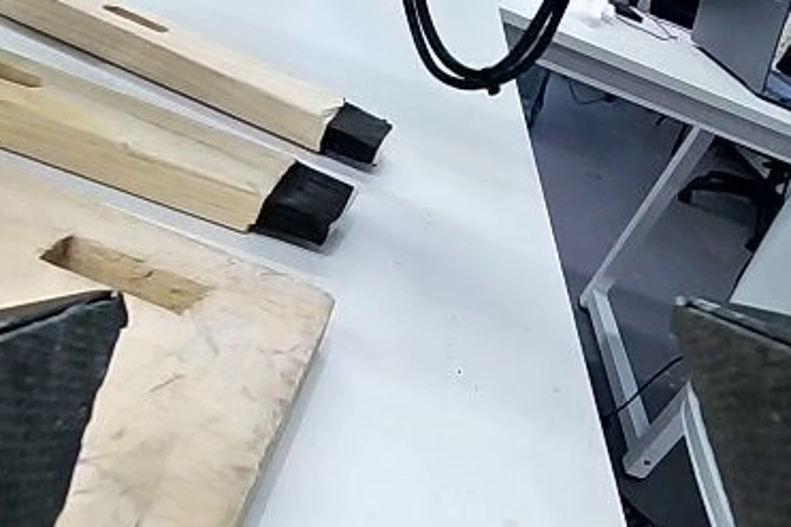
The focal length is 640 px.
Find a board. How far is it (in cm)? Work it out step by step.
Location: (118, 33)
Edge pixels: (130, 72), (155, 15)
Apparent span = sqrt((155 - 130)^2 + (72 - 15)^2) = 62 px
Physical span: about 3.2 cm
Distance = focal length * physical span / apparent span = 640 * 3.2 / 62 = 33.0 cm
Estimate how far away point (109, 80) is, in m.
0.300
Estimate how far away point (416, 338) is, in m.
0.226
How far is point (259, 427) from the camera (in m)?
0.161
